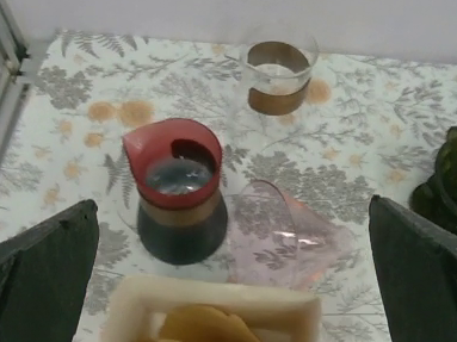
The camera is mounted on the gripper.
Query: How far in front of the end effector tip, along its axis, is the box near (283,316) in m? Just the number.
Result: 0.044
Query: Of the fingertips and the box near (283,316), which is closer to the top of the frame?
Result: the fingertips
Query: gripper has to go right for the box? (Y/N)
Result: Y
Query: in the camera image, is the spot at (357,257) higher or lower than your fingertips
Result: lower
